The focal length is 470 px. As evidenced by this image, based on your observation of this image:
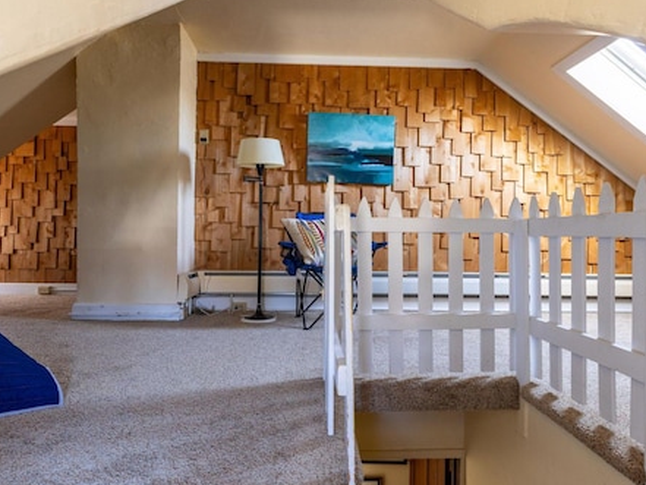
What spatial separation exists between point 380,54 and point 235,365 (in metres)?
3.24

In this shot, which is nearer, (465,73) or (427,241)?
(427,241)

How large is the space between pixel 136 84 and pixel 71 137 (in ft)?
7.51

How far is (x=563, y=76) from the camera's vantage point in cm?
376

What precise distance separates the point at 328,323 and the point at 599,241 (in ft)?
3.08

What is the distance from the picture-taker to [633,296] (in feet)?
4.59

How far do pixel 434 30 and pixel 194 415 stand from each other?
11.4 ft

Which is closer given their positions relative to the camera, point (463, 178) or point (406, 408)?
point (406, 408)

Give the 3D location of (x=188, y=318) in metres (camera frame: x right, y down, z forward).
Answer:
(-1.11, 0.63, 3.84)

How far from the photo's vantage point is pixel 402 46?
4.14m

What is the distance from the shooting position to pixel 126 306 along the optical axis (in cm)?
376

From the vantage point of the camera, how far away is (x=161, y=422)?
160 centimetres

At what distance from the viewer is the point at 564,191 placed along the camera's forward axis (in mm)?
4459

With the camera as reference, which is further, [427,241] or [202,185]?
[202,185]

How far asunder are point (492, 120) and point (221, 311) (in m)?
3.11

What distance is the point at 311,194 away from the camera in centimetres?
441

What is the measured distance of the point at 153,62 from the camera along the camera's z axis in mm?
3783

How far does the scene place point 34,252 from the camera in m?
5.49

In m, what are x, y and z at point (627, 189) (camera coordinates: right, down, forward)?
(2.91, -0.50, 4.43)

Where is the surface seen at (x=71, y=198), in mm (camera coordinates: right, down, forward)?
(-2980, -517, 5537)

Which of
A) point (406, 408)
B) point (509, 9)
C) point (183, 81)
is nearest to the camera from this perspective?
point (509, 9)

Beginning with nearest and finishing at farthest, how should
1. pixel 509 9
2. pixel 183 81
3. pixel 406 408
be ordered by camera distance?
pixel 509 9 → pixel 406 408 → pixel 183 81

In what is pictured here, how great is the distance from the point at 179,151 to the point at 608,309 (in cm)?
326
